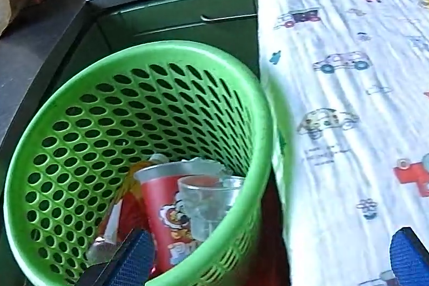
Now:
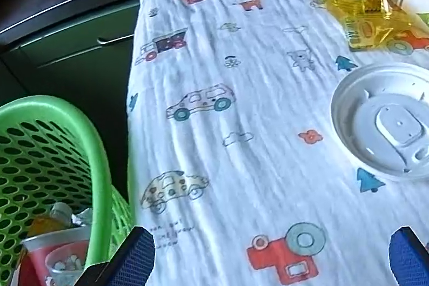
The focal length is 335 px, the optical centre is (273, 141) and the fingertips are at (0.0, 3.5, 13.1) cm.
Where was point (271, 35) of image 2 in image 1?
[391, 22]
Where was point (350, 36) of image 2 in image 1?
out of view
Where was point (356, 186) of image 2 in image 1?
out of view
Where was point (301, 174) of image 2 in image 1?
out of view
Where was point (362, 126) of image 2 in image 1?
out of view
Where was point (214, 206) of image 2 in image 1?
[365, 136]
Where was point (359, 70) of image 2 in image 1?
out of view
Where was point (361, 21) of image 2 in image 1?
out of view
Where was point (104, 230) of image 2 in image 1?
[267, 148]
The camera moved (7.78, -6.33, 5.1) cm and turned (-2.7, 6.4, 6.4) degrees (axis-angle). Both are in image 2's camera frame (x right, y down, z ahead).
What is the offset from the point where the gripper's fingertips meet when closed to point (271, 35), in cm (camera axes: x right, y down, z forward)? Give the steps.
In image 1: (391, 22)
Lens distortion: too large to triangulate
Depth by eye ~ 28.7 cm
Right of the camera ~ -0.1 cm
Down from the camera ~ -9.4 cm
From the fingertips = (right, down, depth) - fingertips = (-0.1, -9.4, 28.7) - (0.0, 3.5, 13.1) = (-0.1, -12.9, 15.6) cm
Between the fingers? no
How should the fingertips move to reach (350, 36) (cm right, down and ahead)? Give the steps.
In image 1: out of view, so can't triangulate
Depth by eye ~ 26.8 cm
Right of the camera ~ 6.5 cm
Down from the camera ~ -8.9 cm
From the fingertips = (right, down, depth) - fingertips = (6.5, -8.9, 26.8) - (0.0, 3.5, 13.1) = (6.5, -12.4, 13.7) cm
Between the fingers? no
